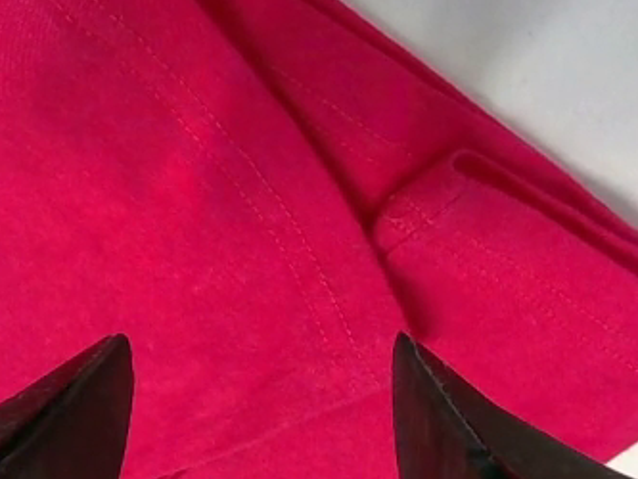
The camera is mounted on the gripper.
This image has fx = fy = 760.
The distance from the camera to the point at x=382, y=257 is 181 mm.
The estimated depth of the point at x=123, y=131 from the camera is 164 mm.
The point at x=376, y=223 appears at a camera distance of 176 mm.
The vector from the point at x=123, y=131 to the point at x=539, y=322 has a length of 110 mm.
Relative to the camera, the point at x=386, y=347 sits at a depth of 188 mm.
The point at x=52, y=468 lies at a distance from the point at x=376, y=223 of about 98 mm.
